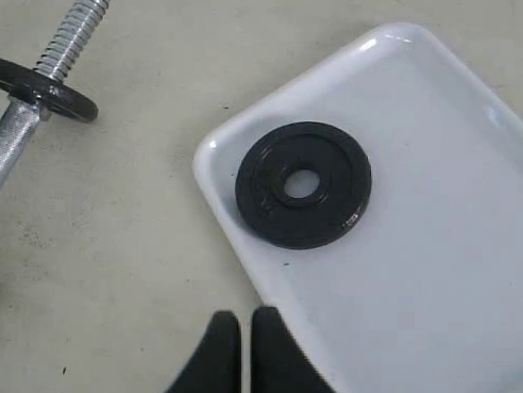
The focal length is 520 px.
(1) What is the remaining forward travel for the fingers to reach the tray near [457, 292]?
Solution: 17.0 centimetres
(2) In this image, how far are the gripper's fingertips from the plate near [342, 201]?
Solution: 22.9 centimetres
(3) what's the side-to-side gap from the fingers to the tray
Solution: 12.9 centimetres right
